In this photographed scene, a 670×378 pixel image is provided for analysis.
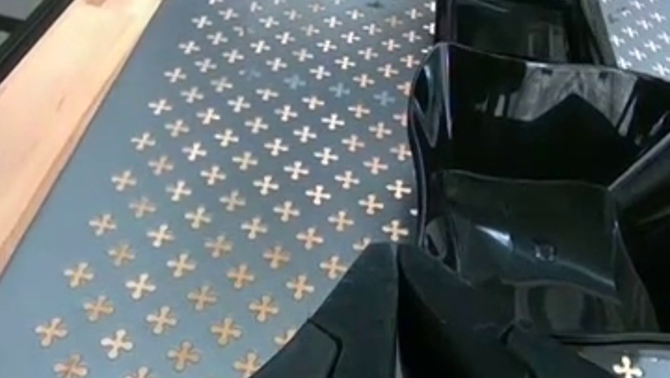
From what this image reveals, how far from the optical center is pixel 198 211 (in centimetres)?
17.1

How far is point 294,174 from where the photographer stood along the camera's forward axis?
0.603 ft

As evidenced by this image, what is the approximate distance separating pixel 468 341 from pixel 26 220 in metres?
0.327

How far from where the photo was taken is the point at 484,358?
0.215 feet

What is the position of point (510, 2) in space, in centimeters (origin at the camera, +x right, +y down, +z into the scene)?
(7.0, -7.4, 23.6)

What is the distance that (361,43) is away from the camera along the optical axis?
0.751ft

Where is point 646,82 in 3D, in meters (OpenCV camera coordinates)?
(0.089, -0.030, 0.168)

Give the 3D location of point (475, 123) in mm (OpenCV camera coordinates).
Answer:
(42, -20, 179)

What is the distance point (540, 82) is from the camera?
6.77 inches

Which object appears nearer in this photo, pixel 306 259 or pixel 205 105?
pixel 306 259

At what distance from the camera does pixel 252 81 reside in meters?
0.208

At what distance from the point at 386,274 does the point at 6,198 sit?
32.2cm

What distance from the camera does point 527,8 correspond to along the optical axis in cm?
23.5

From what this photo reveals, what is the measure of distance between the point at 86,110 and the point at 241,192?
26.4cm

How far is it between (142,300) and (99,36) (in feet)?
1.145

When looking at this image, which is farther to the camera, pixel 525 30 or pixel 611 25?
pixel 611 25

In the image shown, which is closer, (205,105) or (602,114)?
(602,114)

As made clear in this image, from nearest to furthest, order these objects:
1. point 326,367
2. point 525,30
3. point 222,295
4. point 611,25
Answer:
point 326,367, point 222,295, point 525,30, point 611,25

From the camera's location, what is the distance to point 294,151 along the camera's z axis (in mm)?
190

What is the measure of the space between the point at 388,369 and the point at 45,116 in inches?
15.09

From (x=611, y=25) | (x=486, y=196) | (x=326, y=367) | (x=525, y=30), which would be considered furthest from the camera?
(x=611, y=25)

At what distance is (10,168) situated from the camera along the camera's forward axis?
0.362 meters

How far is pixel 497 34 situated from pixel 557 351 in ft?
0.598
